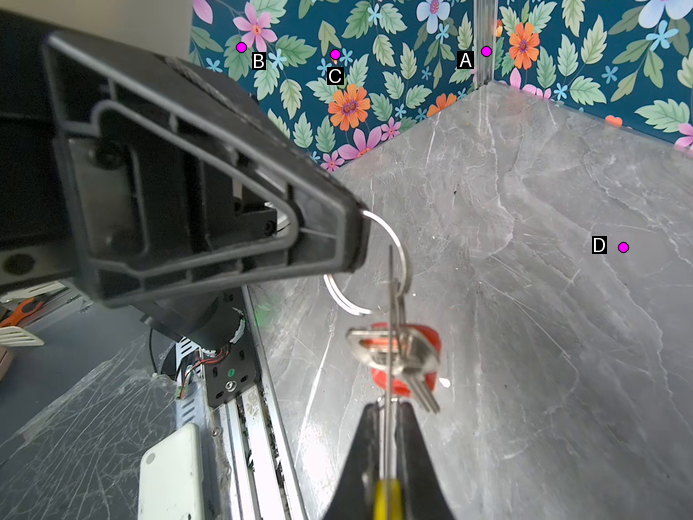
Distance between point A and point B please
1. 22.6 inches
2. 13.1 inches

1

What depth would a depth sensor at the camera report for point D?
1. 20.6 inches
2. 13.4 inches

2

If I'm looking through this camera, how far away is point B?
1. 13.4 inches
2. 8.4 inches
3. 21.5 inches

3

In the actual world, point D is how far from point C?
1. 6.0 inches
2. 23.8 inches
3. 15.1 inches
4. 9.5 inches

2

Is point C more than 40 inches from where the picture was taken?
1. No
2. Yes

1

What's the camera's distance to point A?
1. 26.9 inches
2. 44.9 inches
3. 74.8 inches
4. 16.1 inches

1

